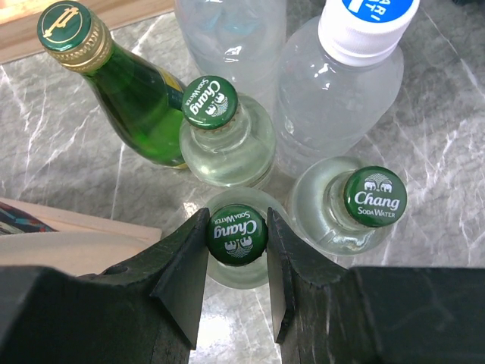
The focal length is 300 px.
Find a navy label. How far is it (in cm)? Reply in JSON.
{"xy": [369, 10], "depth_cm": 9.7}
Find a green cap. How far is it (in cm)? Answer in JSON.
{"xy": [374, 192], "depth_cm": 12.6}
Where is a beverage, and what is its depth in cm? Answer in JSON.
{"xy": [139, 95], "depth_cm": 17.6}
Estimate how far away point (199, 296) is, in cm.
12.5
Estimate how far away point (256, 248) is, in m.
0.125
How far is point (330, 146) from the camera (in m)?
0.179
